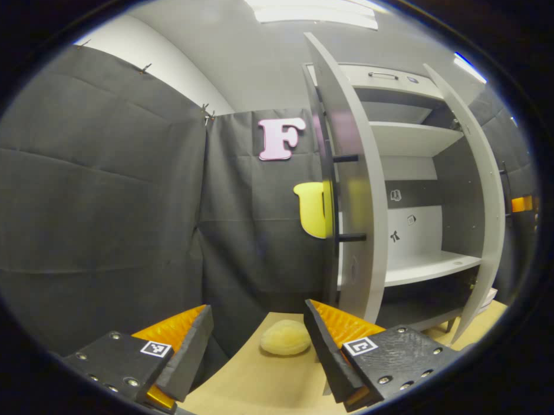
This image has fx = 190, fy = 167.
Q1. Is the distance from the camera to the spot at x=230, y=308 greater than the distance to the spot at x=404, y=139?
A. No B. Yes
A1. B

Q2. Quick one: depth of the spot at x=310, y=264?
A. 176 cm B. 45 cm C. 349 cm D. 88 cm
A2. D

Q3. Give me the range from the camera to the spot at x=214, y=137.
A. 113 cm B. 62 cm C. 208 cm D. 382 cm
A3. A

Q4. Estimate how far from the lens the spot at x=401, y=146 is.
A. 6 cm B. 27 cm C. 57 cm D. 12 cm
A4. C

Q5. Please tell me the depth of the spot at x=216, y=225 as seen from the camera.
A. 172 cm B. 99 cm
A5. B

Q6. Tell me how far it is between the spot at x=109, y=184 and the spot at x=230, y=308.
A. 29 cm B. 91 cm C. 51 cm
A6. B

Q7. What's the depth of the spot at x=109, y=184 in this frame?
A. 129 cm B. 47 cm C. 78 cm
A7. B

